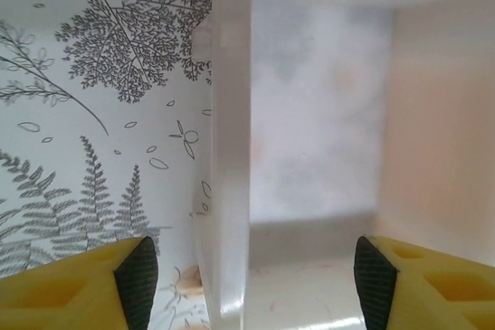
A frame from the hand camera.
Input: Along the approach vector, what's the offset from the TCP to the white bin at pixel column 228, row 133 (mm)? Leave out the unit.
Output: 21
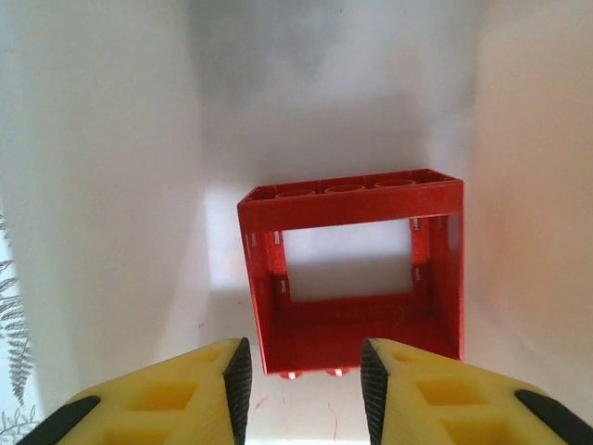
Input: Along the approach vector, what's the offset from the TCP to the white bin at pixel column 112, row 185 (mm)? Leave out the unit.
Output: 61
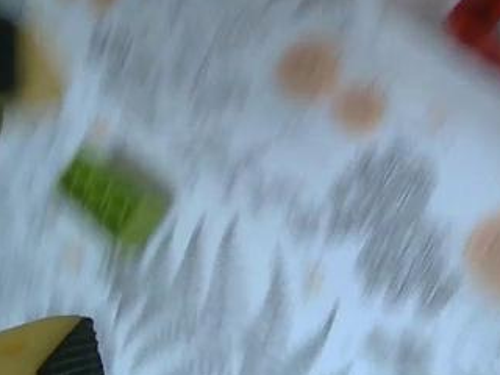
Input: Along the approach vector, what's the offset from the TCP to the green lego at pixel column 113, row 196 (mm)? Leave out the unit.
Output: 214
